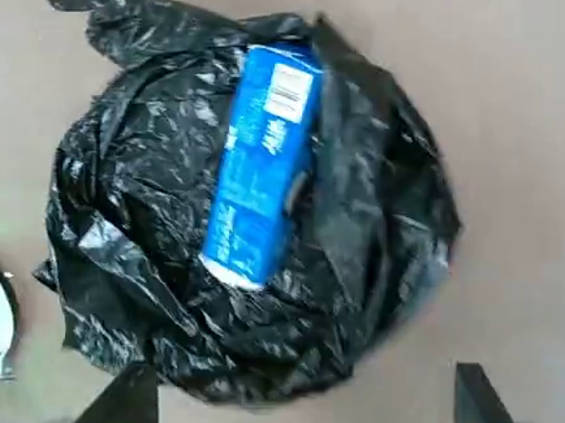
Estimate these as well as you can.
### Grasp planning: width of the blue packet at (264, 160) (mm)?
Approximately 63 millimetres.

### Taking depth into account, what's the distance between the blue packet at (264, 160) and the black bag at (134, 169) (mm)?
Approximately 168 millimetres.

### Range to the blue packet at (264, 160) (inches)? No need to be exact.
Approximately 14 inches.

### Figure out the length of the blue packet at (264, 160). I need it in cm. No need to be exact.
Approximately 19 centimetres.

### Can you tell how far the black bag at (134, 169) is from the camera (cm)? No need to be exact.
Approximately 46 centimetres.

